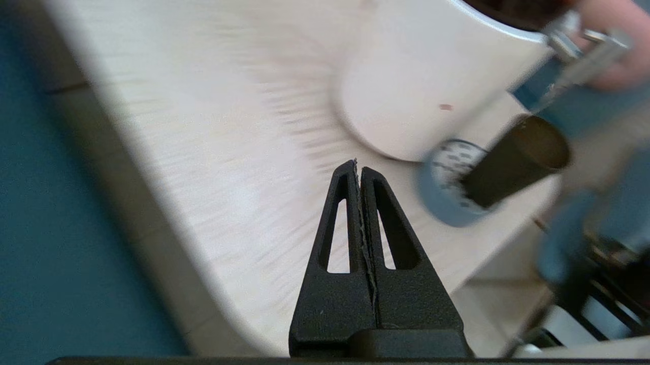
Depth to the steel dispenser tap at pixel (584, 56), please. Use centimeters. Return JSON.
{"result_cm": 32}
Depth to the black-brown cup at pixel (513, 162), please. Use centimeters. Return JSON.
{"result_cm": 37}
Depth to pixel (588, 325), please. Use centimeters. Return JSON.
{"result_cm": 52}
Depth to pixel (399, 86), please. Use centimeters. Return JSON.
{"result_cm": 40}
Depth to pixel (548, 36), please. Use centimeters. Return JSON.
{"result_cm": 32}
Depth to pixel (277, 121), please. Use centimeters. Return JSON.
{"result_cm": 49}
